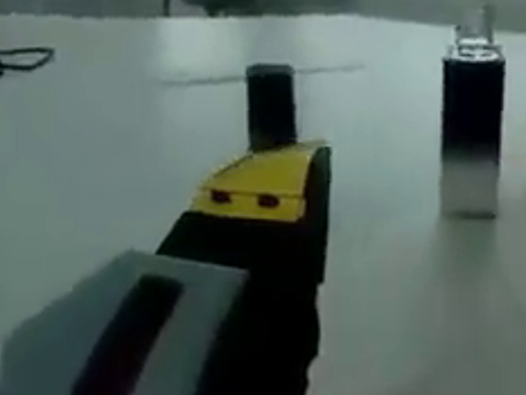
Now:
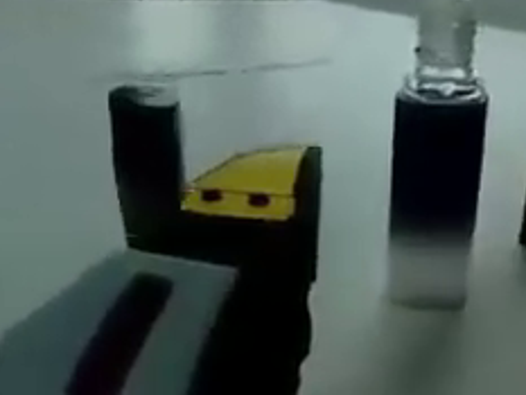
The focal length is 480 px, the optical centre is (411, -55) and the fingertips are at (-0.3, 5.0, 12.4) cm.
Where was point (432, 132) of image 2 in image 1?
[465, 85]
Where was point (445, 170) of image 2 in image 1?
[475, 112]
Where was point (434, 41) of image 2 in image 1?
[463, 21]
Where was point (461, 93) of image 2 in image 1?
[485, 55]
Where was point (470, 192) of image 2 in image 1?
[495, 138]
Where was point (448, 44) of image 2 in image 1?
[474, 22]
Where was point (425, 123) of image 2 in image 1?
[460, 79]
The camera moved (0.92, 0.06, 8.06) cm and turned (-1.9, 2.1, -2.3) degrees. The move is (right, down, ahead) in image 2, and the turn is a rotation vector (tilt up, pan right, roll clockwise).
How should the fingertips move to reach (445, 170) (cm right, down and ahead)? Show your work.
Same point in image 1: (475, 112)
Lens distortion: too large to triangulate
Estimated depth: about 13.8 cm
Right of the camera: about 1.1 cm
Down from the camera: about 7.0 cm
From the fingertips = (right, down, depth) - fingertips = (1.1, 7.0, 13.8) - (-0.3, 5.0, 12.4) = (1.4, 2.0, 1.4) cm
Between the fingers? no
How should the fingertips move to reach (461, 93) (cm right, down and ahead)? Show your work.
Same point in image 1: (485, 55)
Lens distortion: small
With the camera's turn undone = (485, 55) rotated by (1.9, -2.1, 2.3) degrees = (463, 40)
Parallax in y = 40 - 93 = -53 px
Pixels from centre = 40 - (-55) = 95 px
Depth = (focal length * move down - pixels from centre * move ahead) / parallax = (480 * 0.06 - 95 * 8.06) / (-53) = (28.8 - 765.7) / (-53) = -736.9 / (-53) = 13.9 cm
Right of the camera = (x - centre x) * depth / focal length = (461 - 411) * 13.9 / 480 = 1.4 cm
Down from the camera = (y - centre y) * depth / focal length = (93 - (-55)) * 13.9 / 480 = 4.3 cm
From the fingertips = (right, down, depth) - fingertips = (1.4, 4.3, 13.9) - (-0.3, 5.0, 12.4) = (1.7, -0.7, 1.5) cm
Between the fingers? maybe
